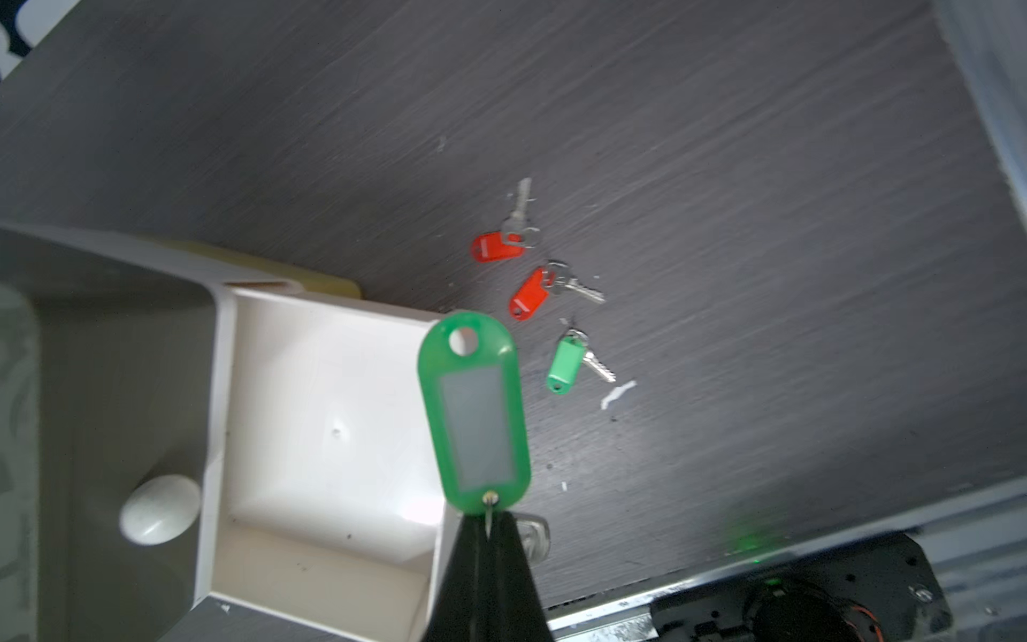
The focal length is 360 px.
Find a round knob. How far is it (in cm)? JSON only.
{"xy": [162, 504], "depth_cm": 17.1}
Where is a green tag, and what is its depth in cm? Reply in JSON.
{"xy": [568, 355], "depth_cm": 30.5}
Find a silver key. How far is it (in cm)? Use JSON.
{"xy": [558, 277], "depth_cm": 30.2}
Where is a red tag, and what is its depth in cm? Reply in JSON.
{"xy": [490, 250], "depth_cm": 31.1}
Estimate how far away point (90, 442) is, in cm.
14.6
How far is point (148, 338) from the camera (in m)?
0.160
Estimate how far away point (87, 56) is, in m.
0.376
